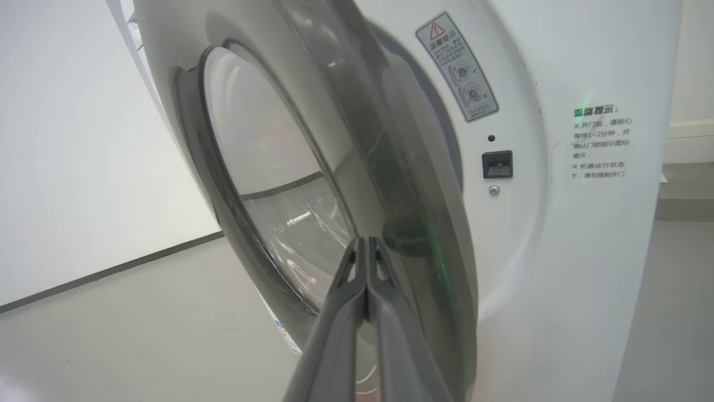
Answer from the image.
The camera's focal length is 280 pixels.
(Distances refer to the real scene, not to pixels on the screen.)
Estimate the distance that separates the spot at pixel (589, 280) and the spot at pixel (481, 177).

Estimated: 12.3cm.

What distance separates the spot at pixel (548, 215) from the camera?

Its depth is about 23.3cm.

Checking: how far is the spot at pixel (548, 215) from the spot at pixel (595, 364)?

roughly 16.6cm

